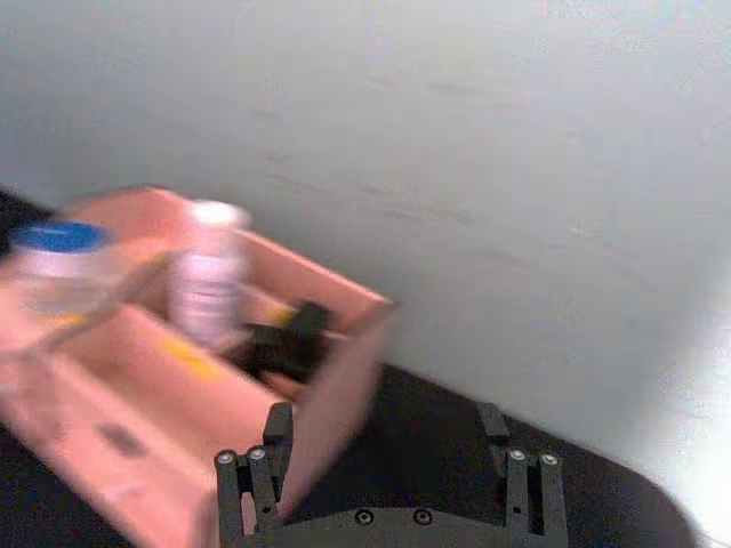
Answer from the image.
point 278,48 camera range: 415 mm
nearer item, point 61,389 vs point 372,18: point 61,389
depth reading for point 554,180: 366 mm
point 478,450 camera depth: 414 mm
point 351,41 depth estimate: 386 mm
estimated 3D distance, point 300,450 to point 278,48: 349 mm
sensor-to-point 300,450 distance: 301 mm
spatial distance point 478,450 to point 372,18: 391 mm
